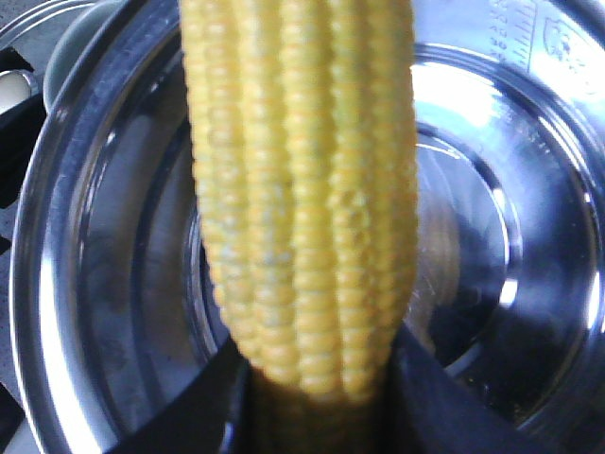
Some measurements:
[request] What distance lies between the corn at (x=302, y=190) and the tips of the gripper? Tell me briefly.
[reply] Distance is 5.6 centimeters.
